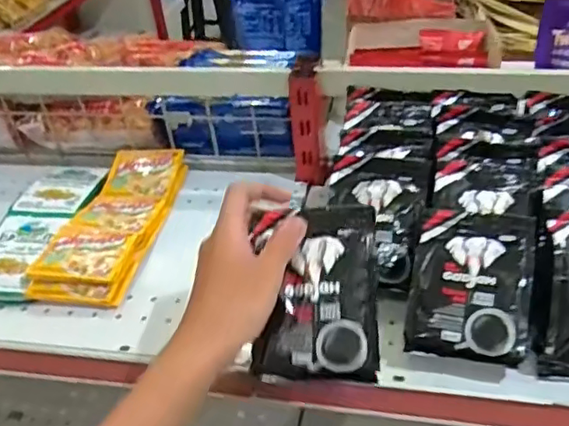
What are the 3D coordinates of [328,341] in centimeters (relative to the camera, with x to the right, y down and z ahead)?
(3.1, 9.0, 41.4)

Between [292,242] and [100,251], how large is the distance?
249 mm

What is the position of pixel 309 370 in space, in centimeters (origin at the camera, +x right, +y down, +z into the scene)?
(1.8, 11.1, 41.8)

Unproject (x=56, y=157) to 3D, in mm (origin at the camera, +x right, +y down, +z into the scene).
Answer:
(-315, -77, 832)

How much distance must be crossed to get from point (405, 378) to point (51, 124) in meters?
0.567

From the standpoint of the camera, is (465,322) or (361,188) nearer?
(465,322)

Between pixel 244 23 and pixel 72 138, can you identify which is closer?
pixel 72 138

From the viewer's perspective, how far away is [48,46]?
80.8 centimetres

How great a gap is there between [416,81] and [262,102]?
0.180 m

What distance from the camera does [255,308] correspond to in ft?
1.271

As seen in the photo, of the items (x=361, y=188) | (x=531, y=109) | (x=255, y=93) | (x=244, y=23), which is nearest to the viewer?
(x=361, y=188)

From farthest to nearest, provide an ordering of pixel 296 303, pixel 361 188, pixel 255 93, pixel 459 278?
pixel 255 93 > pixel 361 188 > pixel 459 278 > pixel 296 303

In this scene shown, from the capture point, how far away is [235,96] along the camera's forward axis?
696 millimetres

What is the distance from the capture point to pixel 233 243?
0.396 metres

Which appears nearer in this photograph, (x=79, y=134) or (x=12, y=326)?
(x=12, y=326)

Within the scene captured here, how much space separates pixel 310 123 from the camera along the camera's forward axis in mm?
669

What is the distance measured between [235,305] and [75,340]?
256mm

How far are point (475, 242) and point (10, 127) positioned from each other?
2.066 ft

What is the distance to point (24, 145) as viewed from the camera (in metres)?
0.817

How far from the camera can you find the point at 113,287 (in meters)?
0.577

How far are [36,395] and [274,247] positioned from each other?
0.496 meters

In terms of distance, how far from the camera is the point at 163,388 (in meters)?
0.350

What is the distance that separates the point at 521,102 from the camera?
0.620m
